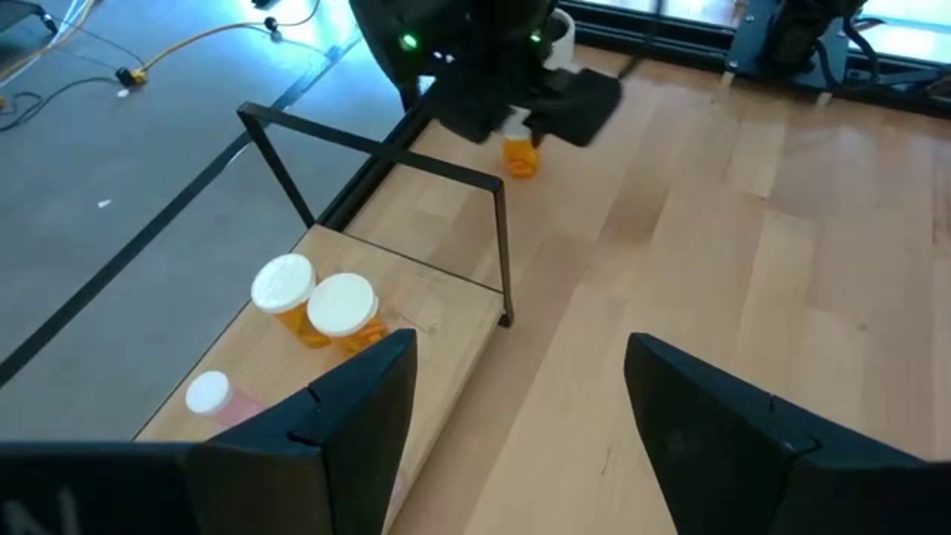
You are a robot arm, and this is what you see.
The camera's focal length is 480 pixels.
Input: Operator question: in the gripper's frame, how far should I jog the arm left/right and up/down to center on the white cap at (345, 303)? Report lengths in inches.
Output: You'd move 3.9 in to the left and 2.9 in down.
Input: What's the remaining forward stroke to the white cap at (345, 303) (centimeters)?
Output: 19.7 cm more.
